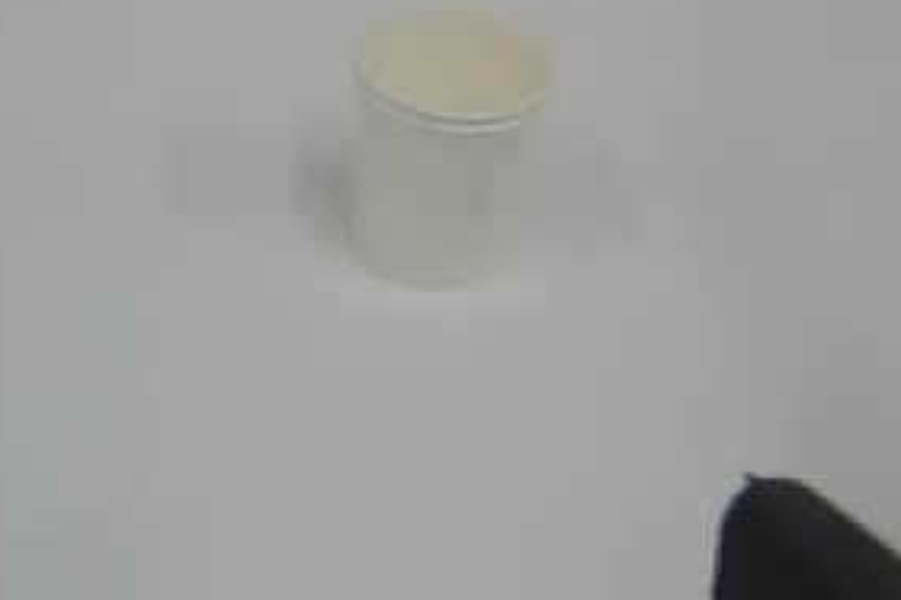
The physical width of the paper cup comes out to 59 mm.
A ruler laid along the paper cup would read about 103 mm.
